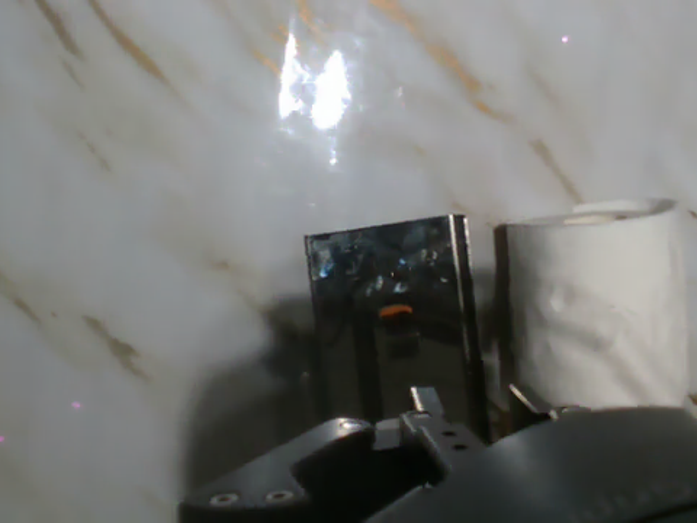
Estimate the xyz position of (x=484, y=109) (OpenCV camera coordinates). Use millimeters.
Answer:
(85, -95, 408)

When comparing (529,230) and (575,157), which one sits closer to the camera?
(529,230)

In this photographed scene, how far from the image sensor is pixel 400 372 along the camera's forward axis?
1.365ft

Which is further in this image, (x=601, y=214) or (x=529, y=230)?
(x=601, y=214)

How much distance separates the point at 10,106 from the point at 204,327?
17.2cm

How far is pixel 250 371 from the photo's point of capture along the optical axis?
41.9 cm

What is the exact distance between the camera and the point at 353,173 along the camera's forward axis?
409mm

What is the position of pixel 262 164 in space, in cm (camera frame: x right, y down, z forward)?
(-5.3, -5.9, 40.5)

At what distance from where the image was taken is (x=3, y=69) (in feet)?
1.29

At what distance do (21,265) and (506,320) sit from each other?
30.3 cm

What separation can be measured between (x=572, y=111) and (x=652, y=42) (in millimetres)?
65

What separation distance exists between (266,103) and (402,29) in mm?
95

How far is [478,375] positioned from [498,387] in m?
0.02

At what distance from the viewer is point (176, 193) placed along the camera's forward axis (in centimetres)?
40.5

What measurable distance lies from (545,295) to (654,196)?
0.419 feet

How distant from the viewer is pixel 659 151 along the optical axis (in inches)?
16.39

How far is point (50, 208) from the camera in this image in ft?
1.32

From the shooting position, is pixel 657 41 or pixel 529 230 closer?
pixel 529 230

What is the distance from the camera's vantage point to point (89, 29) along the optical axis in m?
0.39

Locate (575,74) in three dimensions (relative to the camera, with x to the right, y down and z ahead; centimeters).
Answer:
(14.2, -11.7, 40.8)

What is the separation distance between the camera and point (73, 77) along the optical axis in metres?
0.40
